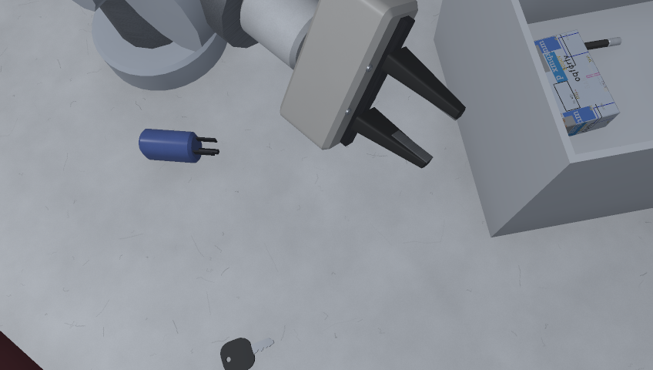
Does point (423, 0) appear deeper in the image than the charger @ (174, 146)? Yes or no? yes
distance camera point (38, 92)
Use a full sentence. The scene depth at point (38, 92) is 49.7 cm.
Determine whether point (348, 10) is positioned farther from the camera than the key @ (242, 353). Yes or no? no
